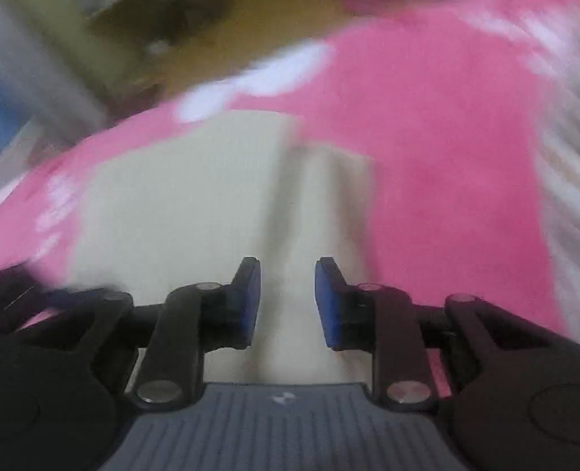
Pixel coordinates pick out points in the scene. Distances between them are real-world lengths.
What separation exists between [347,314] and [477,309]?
0.03 meters

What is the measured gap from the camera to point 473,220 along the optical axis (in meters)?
0.24

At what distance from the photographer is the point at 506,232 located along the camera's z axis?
0.23 meters

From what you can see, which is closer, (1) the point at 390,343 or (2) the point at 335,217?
(1) the point at 390,343

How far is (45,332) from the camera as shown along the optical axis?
73 millimetres

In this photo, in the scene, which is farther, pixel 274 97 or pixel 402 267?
pixel 274 97

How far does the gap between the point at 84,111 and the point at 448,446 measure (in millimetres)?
1928

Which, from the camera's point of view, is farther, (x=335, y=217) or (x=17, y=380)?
(x=335, y=217)

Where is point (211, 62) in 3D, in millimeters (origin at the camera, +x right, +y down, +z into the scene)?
(-356, -772, 1765)

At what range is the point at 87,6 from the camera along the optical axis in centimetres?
169.5

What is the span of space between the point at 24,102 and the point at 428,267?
1868mm

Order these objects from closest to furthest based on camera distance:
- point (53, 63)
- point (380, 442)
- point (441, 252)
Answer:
point (380, 442) → point (441, 252) → point (53, 63)

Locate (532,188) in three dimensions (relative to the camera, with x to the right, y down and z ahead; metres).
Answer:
(0.150, -0.024, 0.230)

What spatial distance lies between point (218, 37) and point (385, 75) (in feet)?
5.96

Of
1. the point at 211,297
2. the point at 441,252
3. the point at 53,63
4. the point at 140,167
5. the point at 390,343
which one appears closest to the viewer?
the point at 390,343

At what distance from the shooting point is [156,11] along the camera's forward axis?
226.1cm

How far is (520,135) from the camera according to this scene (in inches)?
9.88

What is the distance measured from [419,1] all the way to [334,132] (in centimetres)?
122.6

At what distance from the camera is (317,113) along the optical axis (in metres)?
0.37

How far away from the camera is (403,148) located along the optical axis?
29.9 cm

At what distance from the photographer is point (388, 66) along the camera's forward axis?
1.166 ft

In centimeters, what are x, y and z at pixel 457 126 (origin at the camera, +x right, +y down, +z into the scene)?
(12.2, -7.6, 28.2)

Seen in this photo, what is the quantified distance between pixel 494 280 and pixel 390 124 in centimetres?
15.3
